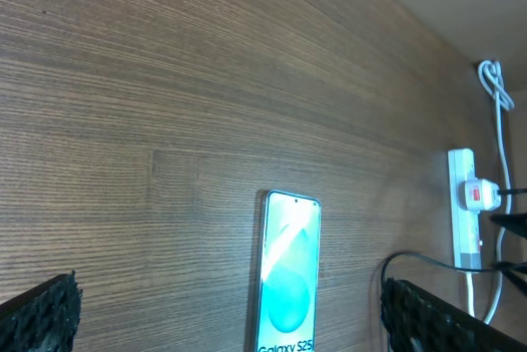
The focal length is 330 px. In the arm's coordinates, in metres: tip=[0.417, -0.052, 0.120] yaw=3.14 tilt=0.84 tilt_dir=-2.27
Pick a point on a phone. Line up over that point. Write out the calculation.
Phone: pixel (291, 219)
Where the gripper would land: (108, 257)
Offset right in the picture ≈ 0.154 m
Offset up in the picture ≈ 0.028 m
Picture right, in the arm's axes = (cos(yaw), sin(yaw)) = (cos(3.14), sin(3.14)) = (-1.000, 0.002)
Picture up, in the arm's axes = (-sin(yaw), cos(yaw)) = (-0.002, -1.000)
Move = offset right · picture right + offset up · picture up = 0.154 · (-1.000, 0.002) + 0.028 · (-0.002, -1.000) = (-0.154, -0.028) m
Target = tip + move = (0.417, -0.052) + (-0.154, -0.028) = (0.263, -0.080) m
Length of the move = √((-0.154)² + (-0.028)²) = 0.157 m
Already lined up (within 0.02 m)? 0.157 ≥ 0.02, so no
